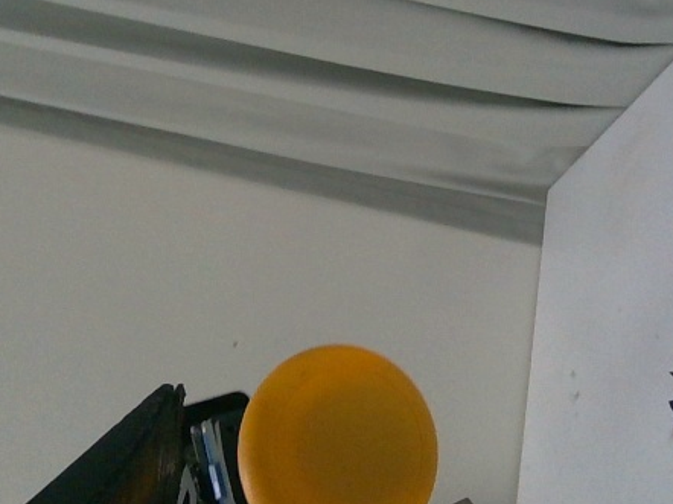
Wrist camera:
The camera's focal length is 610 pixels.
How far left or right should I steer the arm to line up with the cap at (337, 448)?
left: 0.011m
